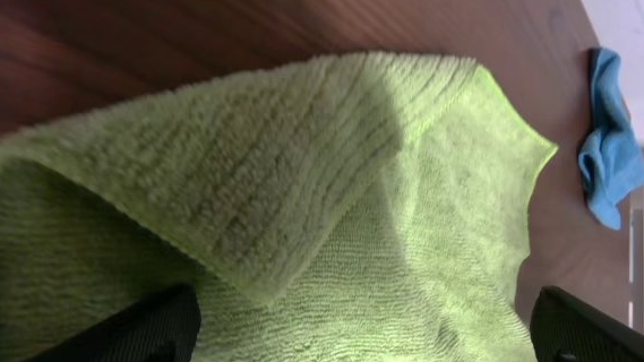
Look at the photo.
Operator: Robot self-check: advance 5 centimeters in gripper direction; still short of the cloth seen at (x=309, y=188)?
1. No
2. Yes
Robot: 1
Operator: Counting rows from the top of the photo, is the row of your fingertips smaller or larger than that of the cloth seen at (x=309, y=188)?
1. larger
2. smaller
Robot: 1
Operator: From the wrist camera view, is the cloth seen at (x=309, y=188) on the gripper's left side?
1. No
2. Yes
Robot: 2
